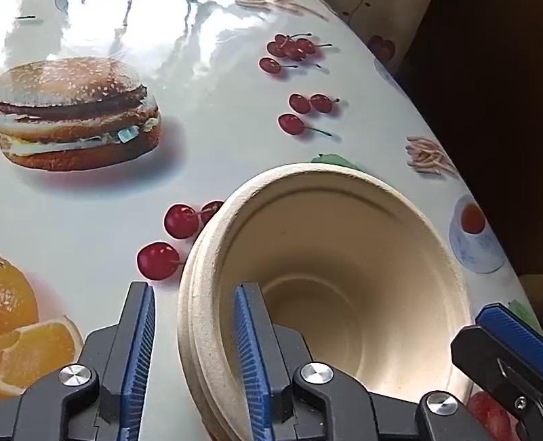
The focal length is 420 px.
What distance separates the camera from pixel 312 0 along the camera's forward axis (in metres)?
0.372

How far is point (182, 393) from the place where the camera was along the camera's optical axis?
163 mm

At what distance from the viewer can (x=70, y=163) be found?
184mm

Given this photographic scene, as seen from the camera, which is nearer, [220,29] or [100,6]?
[100,6]

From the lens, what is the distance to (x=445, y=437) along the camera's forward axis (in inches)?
2.54

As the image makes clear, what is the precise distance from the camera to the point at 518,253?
872 mm

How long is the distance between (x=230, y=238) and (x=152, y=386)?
0.072 m

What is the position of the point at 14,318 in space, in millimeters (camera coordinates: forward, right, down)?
(141, -101, 42)

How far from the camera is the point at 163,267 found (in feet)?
0.606

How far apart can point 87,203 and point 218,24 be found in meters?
0.194

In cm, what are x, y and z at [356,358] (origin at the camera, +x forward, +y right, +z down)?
(18.8, 4.2, 6.5)

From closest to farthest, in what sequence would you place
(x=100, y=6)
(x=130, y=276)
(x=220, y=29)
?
(x=130, y=276) → (x=100, y=6) → (x=220, y=29)

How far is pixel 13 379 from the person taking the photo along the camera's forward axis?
5.12 inches

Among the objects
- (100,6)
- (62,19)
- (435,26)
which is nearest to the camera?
(62,19)

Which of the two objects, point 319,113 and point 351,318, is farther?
point 319,113

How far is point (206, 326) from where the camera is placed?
120mm

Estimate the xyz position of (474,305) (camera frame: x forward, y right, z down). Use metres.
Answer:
(0.273, 0.149, 0.063)

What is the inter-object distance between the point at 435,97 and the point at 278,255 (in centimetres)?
90.8

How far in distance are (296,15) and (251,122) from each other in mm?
154

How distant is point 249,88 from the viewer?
275mm

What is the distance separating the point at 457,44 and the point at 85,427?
1.025 m

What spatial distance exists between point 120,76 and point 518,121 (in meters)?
0.882

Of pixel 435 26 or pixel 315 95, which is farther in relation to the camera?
pixel 435 26
